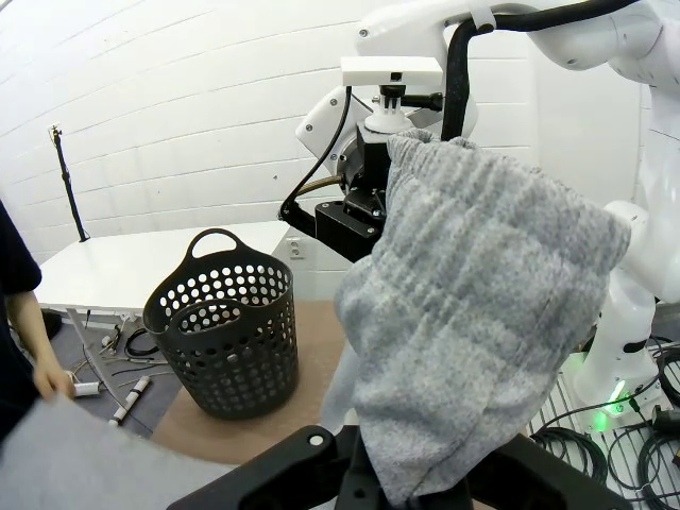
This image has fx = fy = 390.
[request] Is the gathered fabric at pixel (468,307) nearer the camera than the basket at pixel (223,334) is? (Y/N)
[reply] Y.
